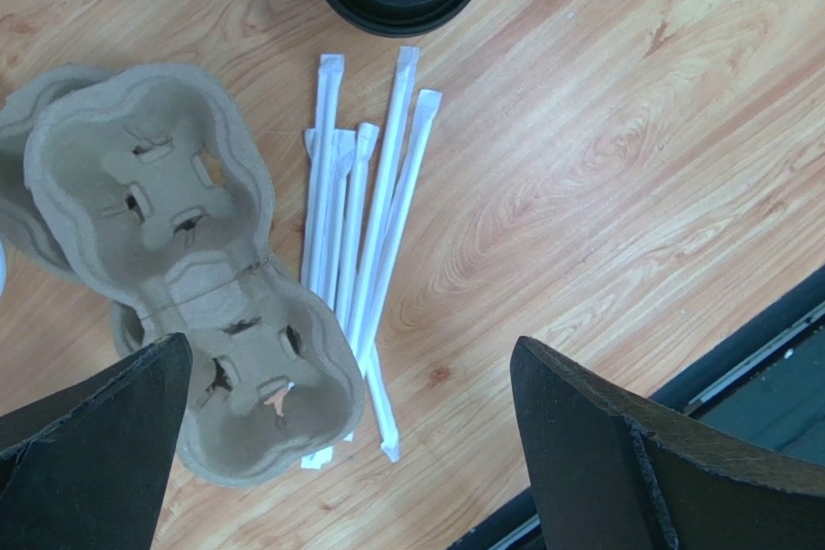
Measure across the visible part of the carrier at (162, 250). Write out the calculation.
Physical span ≈ 24.0 cm
Edge pixels: (63, 68), (282, 472)
Span in the image = √((282 − 63)² + (472 − 68)²) = 460 px
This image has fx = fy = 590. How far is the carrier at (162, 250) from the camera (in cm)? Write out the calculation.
Depth = focal length × physical span ÷ span in the image = 590 × 24.0 ÷ 460 = 30.8 cm
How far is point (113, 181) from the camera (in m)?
0.310
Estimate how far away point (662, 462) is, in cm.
7.8
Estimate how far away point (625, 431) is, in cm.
8.8
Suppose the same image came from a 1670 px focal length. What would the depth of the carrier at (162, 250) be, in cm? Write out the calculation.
Depth = focal length × physical span ÷ span in the image = 1670 × 24.0 ÷ 460 = 87.1 cm
